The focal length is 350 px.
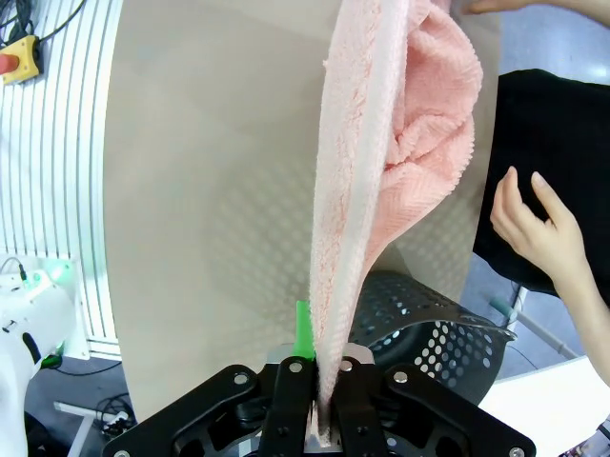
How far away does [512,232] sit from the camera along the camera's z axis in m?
0.374

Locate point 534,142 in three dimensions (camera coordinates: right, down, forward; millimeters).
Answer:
(349, -141, 435)

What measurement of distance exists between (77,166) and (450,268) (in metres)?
0.707

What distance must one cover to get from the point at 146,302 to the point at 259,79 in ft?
1.217

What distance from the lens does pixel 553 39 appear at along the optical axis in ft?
4.372

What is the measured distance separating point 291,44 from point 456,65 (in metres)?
0.225

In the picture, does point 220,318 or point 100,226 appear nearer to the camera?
point 220,318

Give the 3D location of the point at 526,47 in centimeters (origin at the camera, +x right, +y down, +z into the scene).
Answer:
(113.2, -96.6, 132.7)

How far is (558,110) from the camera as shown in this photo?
0.388 metres

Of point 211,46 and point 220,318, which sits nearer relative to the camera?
point 211,46

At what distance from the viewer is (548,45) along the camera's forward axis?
1339 millimetres

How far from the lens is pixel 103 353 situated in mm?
647

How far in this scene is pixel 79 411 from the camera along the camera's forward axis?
60.08 inches

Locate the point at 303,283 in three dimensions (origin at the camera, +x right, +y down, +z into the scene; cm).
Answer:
(-0.5, 7.5, 52.3)

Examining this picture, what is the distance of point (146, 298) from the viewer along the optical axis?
1.604 feet

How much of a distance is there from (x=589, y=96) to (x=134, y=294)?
73.8 centimetres

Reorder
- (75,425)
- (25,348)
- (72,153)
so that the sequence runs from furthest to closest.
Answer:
(75,425) → (72,153) → (25,348)

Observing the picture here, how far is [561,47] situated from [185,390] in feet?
7.504

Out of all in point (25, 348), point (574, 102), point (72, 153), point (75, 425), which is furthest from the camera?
point (75, 425)

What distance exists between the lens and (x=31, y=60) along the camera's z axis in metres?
0.424

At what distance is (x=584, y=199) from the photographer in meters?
0.350

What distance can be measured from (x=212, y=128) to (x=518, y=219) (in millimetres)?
409
